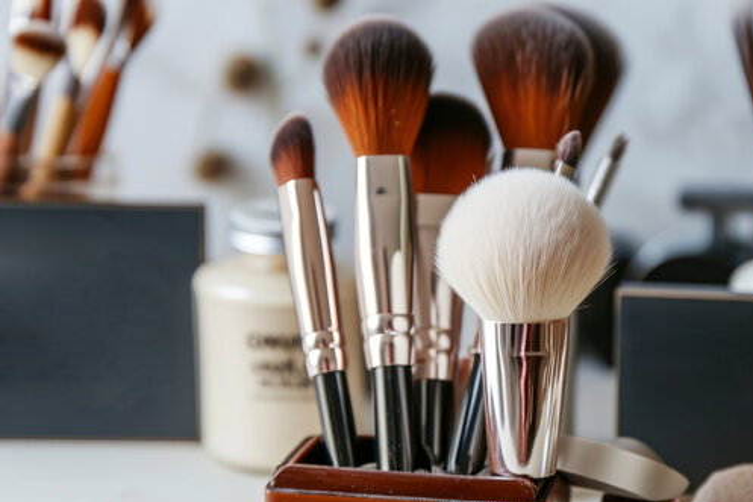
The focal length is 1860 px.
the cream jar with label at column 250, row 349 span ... 100 mm.
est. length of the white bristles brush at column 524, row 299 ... 88 mm.
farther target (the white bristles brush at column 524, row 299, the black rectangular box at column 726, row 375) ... The black rectangular box.
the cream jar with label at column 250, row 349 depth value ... 692 mm.
